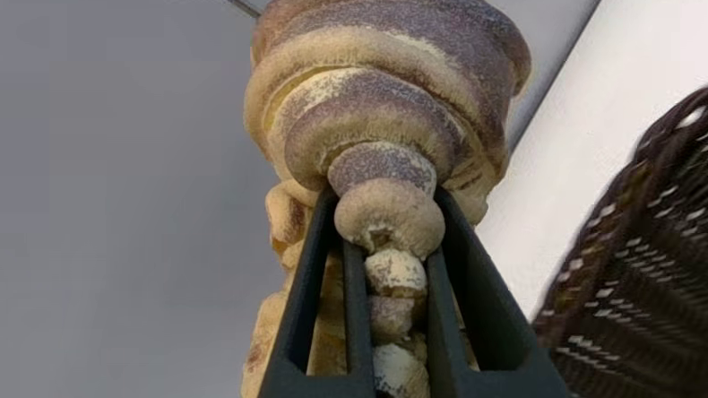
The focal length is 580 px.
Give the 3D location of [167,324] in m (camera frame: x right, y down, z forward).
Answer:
(-0.106, 0.071, 0.322)

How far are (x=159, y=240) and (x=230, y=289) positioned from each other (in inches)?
2.12

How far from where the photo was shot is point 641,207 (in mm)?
227

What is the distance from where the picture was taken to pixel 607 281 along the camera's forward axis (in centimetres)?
23.1

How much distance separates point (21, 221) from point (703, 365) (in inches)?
12.61

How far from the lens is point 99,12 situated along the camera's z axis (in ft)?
0.842

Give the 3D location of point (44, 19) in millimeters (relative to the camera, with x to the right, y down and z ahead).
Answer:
(-133, -77, 248)

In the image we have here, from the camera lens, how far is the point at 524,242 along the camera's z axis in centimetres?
37.1

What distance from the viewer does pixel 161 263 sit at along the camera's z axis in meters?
0.309

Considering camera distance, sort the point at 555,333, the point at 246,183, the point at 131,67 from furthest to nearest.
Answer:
the point at 246,183 > the point at 131,67 > the point at 555,333

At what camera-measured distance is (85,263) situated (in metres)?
0.287

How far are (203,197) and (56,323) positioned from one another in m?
0.097

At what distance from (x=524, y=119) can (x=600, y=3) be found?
0.294ft

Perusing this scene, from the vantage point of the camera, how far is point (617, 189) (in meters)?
0.234

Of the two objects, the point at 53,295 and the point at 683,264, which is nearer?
the point at 683,264

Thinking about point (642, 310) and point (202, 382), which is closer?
point (642, 310)

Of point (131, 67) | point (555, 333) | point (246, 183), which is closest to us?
point (555, 333)

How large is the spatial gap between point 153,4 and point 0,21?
0.064 meters

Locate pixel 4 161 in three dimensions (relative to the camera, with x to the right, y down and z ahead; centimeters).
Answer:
(-15.9, -1.7, 25.8)

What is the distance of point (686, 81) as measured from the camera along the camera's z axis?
333 mm

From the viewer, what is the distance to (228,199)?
31.7cm

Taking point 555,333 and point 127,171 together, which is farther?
point 127,171

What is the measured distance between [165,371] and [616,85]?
32.2 centimetres
